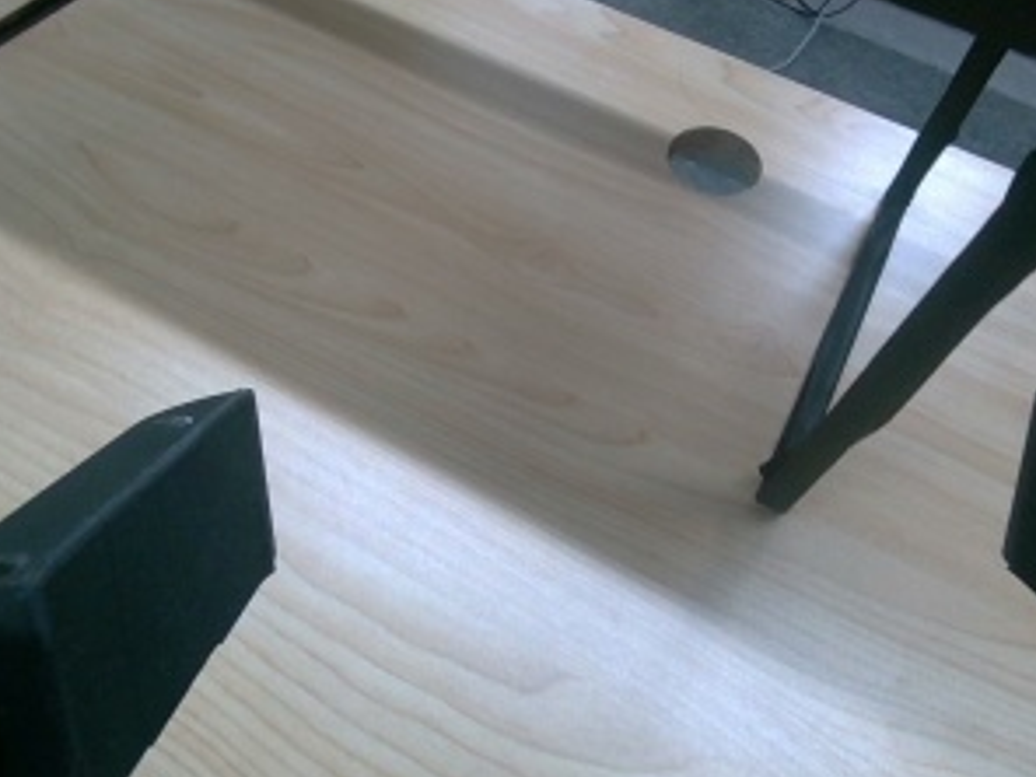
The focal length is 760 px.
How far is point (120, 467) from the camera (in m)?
0.07
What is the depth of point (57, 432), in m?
0.28
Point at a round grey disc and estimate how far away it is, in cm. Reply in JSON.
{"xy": [715, 159], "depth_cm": 38.3}
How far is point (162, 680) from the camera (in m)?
0.07
